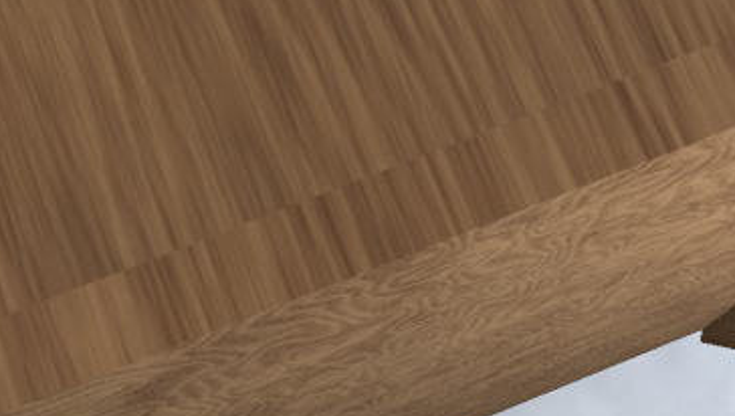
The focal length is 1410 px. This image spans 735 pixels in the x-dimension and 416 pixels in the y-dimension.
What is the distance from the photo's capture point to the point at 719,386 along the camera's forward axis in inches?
24.88

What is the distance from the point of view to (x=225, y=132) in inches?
9.00

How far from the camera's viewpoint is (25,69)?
23.2cm

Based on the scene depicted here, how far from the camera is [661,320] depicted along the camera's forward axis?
1.667 feet

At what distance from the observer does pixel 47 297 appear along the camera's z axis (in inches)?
8.76

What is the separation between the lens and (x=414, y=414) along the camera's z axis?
0.483m

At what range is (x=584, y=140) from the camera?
0.227 metres

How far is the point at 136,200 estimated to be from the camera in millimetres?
226
